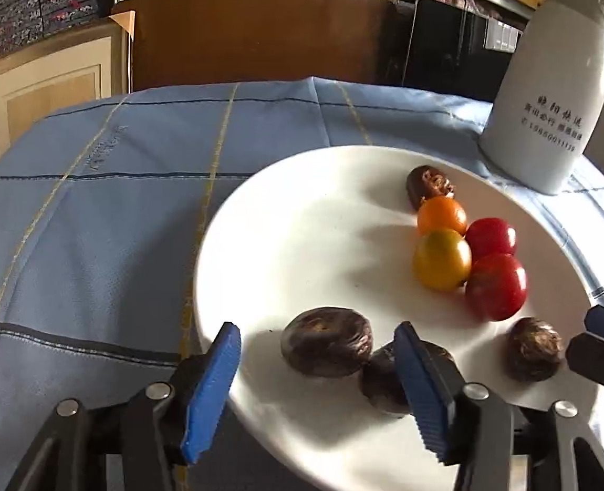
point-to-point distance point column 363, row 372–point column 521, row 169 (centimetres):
33.9
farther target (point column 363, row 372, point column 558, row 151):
point column 558, row 151
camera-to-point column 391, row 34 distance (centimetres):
86.7
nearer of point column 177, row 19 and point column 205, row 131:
point column 205, row 131
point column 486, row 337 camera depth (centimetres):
16.8
